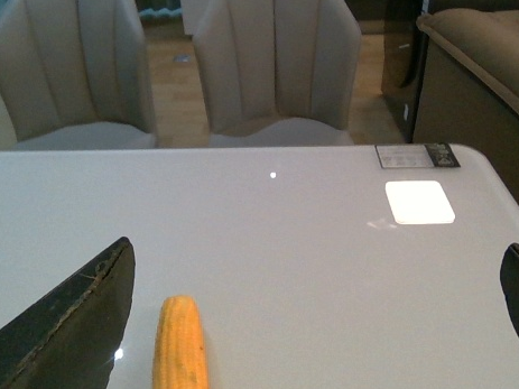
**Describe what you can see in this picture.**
A yellow-orange, corn-like object and a small white square item sit on a pale table, with padded chairs behind it and dark gripper fingers at the edges of the view.

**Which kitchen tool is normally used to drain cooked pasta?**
A colander

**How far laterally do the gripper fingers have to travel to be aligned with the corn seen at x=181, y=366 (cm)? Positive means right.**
-9.6

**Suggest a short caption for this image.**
Gripper's view of a pale tabletop

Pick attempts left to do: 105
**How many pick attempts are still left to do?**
105 pick attempts

